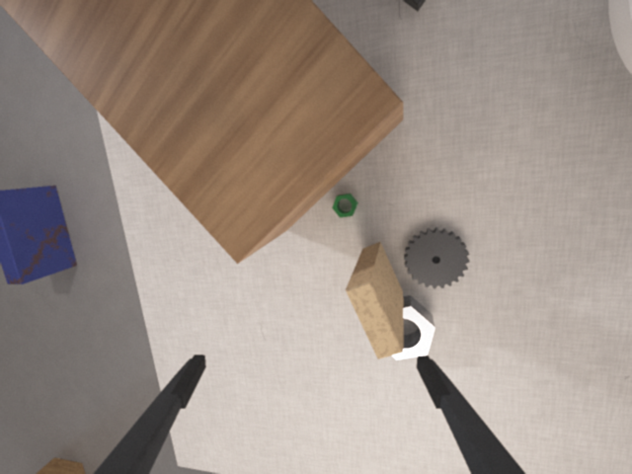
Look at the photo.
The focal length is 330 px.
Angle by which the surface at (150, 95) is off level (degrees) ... 0°
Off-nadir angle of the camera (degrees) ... 20°
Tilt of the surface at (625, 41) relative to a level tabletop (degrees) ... 81°
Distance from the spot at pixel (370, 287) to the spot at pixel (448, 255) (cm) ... 8.8 centimeters
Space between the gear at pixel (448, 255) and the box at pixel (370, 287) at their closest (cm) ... 1.0 centimeters
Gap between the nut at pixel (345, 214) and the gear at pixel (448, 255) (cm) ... 4.4 centimeters
